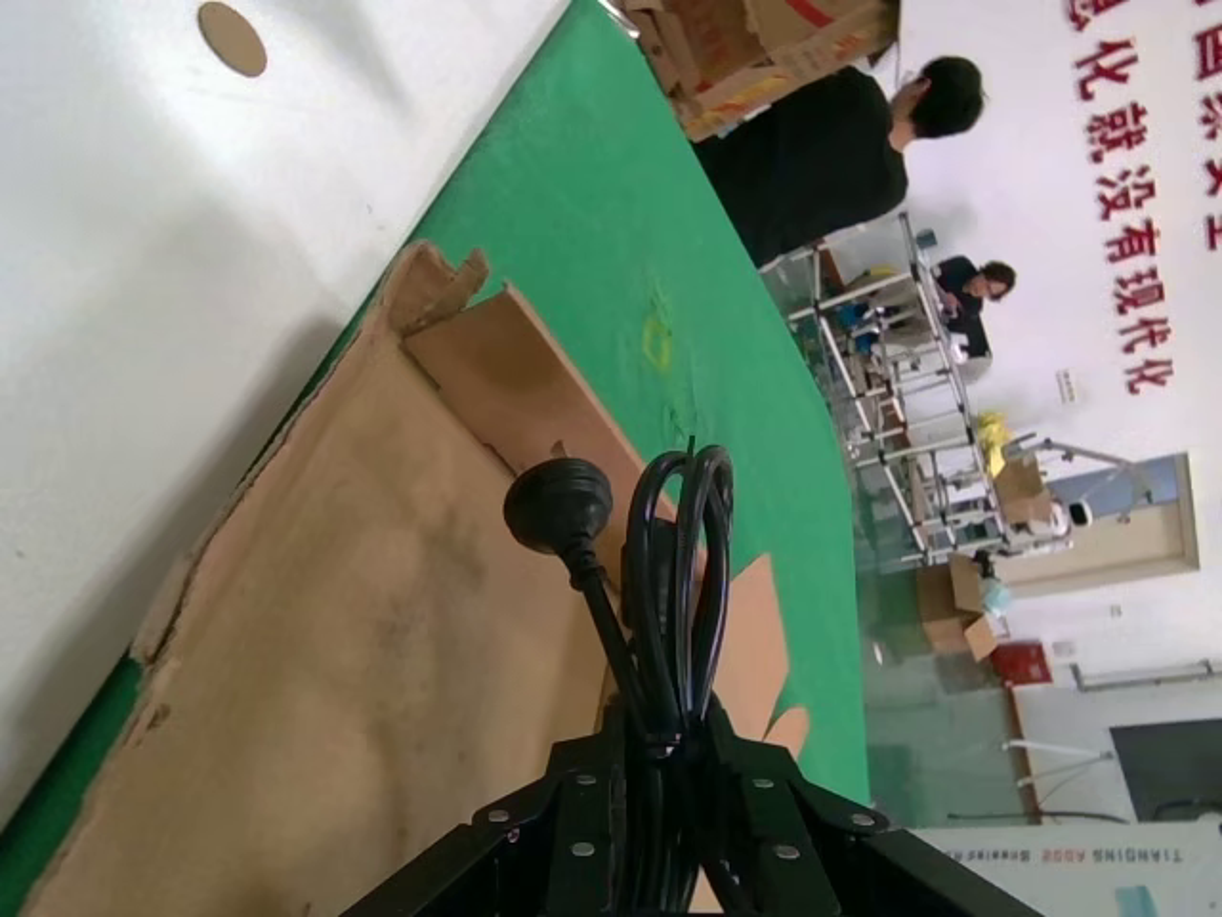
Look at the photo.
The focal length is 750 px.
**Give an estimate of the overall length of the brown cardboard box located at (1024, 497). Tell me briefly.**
It's 38.1 centimetres long.

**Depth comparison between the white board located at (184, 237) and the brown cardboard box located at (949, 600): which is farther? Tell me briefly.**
The brown cardboard box sits farther back.

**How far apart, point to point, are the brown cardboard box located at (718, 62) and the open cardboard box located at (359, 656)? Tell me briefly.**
Around 171.0 centimetres, point to point.

